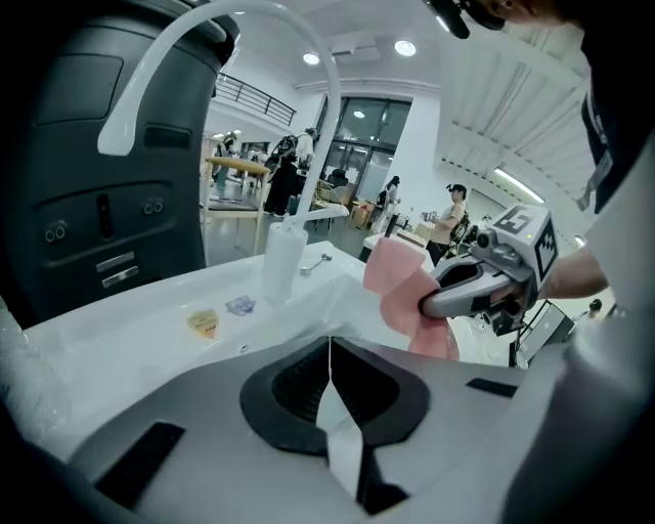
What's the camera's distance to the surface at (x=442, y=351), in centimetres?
approx. 12.2 centimetres

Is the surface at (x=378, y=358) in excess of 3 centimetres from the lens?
yes

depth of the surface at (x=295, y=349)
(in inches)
approx. 3.2 inches

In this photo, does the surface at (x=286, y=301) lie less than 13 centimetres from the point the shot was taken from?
no

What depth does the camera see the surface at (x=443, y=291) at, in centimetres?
approx. 14.0 centimetres

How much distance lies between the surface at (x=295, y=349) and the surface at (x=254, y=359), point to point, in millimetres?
approx. 24 millimetres

